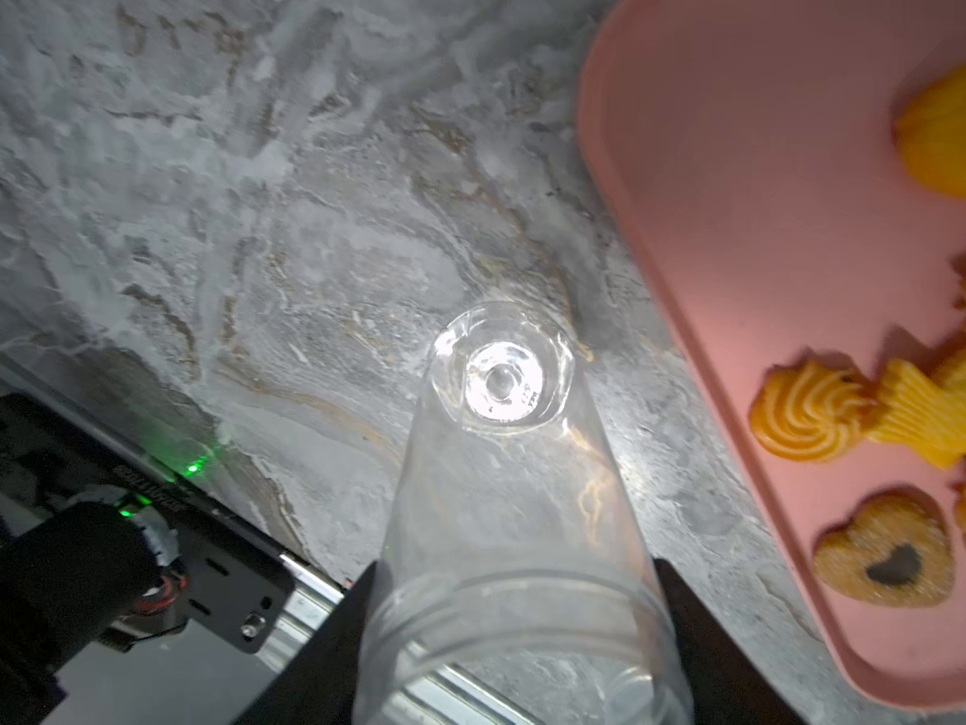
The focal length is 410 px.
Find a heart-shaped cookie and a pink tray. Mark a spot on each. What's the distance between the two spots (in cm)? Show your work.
Heart-shaped cookie: at (882, 560), depth ≈ 16.7 cm
Pink tray: at (794, 248), depth ≈ 14.6 cm
Difference across the image ≈ 12.6 cm
Depth difference = 16.7 − 14.6 = 2.1 cm
Total distance = √(difference across the image² + depth difference²) = √(12.6² + 2.1²) = 12.8 cm
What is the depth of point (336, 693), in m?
0.065
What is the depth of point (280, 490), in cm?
22.9
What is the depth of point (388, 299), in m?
0.182
